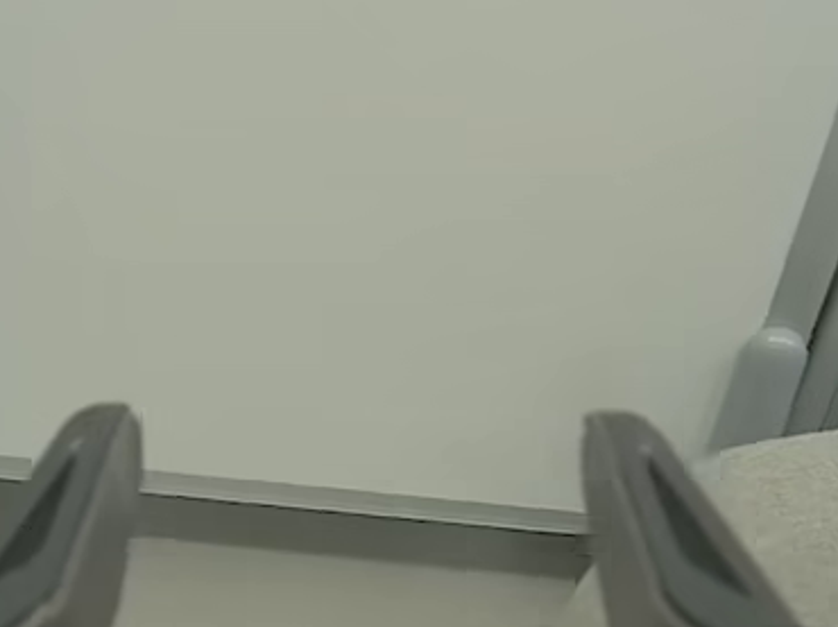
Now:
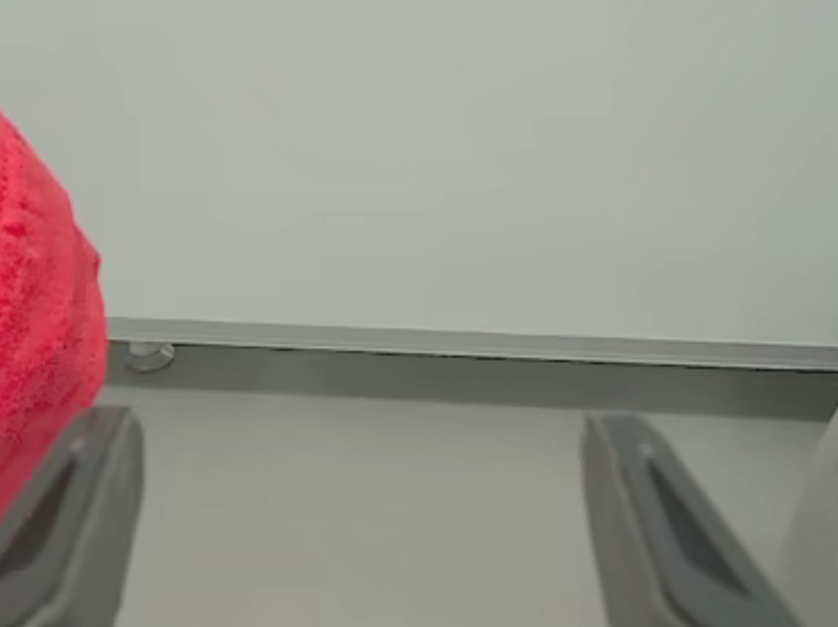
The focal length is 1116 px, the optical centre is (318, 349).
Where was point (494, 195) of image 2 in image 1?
[278, 350]
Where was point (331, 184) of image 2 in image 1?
[117, 327]
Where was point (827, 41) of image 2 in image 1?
[592, 233]
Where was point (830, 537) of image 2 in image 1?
out of view
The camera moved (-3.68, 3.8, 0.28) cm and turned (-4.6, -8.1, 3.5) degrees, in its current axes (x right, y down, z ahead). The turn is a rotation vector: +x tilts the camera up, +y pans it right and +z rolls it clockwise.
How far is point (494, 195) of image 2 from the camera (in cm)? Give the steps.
Match in image 1: (278, 350)
Lens distortion: small
Without the rotation = (278, 350) rotated by (4.6, 8.1, -3.5) degrees = (434, 258)
Disparity in y = 258 - 195 = 63 px
Pixels from centre = 258 - 349 = -91 px
Depth = (focal length × move down - pixels from centre × move ahead) / disparity = (1116 × 3.8 - (-91) × 0.28) / 63 = (4240.8 - (-25.48)) / 63 = 4266.28 / 63 = 67.7 cm
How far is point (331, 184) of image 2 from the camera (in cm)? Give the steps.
Match in image 1: (117, 327)
Lens distortion: small
Without the rotation = (117, 327) rotated by (4.6, 8.1, -3.5) degrees = (273, 245)
Disparity in y = 245 - 184 = 61 px
Pixels from centre = 245 - 349 = -104 px
Depth = (focal length × move down - pixels from centre × move ahead) / disparity = (1116 × 3.8 - (-104) × 0.28) / 61 = (4240.8 - (-29.12)) / 61 = 4269.92 / 61 = 70.0 cm
